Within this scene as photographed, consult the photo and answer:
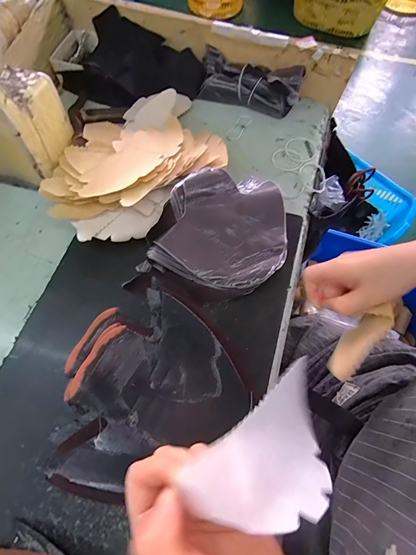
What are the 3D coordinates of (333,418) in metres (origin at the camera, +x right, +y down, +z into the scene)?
(0.150, 0.168, 0.361)

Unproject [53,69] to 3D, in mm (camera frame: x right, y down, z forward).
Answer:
(-288, -387, 563)

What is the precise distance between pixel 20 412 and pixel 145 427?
0.482 feet

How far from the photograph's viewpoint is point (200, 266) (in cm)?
38.3

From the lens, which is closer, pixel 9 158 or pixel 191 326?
pixel 191 326

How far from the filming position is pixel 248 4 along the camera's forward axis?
2147mm

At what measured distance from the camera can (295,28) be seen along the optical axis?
2.243 meters

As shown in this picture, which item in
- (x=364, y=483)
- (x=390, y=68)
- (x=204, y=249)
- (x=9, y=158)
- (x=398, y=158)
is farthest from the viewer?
(x=390, y=68)

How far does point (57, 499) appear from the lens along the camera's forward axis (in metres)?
0.297

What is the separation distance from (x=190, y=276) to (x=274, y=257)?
0.109 m

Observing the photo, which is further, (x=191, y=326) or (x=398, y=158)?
(x=398, y=158)

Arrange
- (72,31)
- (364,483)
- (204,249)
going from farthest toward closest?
(72,31) > (204,249) > (364,483)

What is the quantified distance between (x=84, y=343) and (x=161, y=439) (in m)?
0.131

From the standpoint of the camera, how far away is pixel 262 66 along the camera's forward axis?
538 millimetres

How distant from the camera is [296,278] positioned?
0.438 meters

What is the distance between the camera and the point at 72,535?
0.941ft

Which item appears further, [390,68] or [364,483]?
[390,68]

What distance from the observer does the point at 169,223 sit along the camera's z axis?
38.7 centimetres

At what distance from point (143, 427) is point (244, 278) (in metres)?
0.202

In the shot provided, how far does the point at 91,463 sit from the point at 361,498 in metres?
0.242

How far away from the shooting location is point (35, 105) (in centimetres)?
41.4

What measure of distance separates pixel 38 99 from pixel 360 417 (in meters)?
0.585

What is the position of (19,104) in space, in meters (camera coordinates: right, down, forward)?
(-0.245, -0.224, 0.392)
